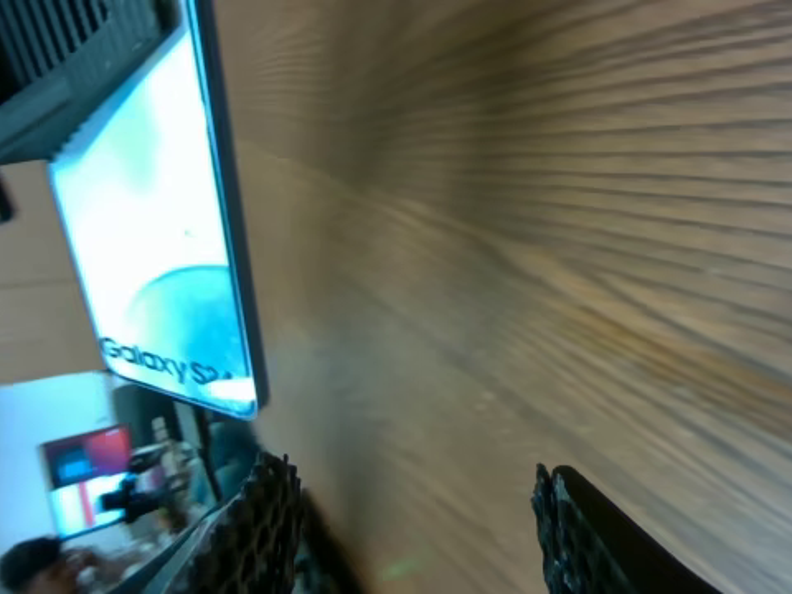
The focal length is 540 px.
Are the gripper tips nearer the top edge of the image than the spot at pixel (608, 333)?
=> no
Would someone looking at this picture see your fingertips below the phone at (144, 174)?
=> yes
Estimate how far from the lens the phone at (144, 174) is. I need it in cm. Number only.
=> 15.4
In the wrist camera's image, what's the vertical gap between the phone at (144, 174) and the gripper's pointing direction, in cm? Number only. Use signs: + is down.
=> -3.9
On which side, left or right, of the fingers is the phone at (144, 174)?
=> left
